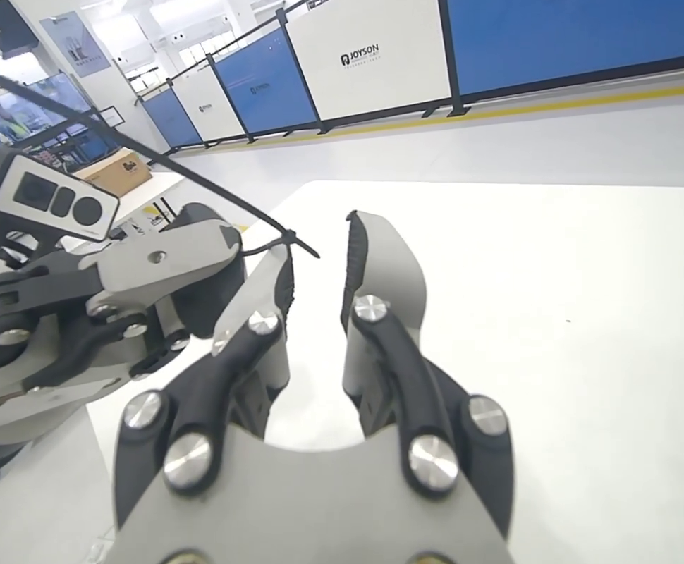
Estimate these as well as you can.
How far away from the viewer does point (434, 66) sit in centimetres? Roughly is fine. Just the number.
207
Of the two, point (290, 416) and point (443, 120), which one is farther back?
point (443, 120)
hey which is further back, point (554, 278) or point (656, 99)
point (656, 99)
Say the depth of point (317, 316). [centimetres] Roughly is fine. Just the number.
41
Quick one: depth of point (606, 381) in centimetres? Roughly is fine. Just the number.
26
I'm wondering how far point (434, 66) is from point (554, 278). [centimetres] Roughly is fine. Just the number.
233
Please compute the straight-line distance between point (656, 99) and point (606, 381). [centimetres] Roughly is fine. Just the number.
208
